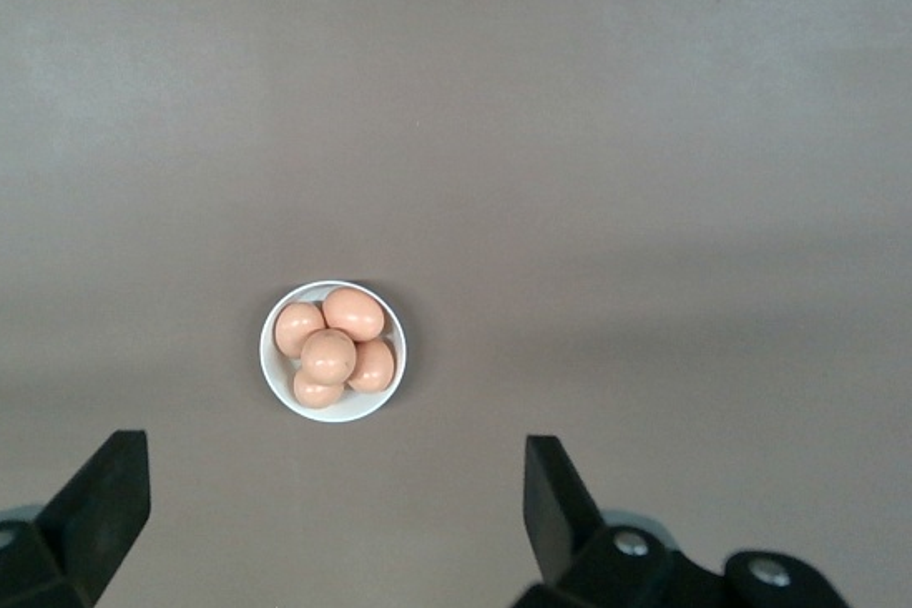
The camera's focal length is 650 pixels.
Edge to edge, the egg near (353, 311) spans 3.3 centimetres.
From one end to the other, the egg near (353, 311) is roughly 5.0 centimetres.
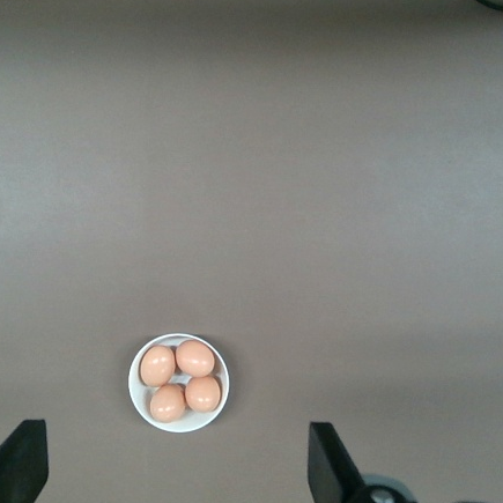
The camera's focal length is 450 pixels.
Edge to edge, the bowl spans 12.0 centimetres.
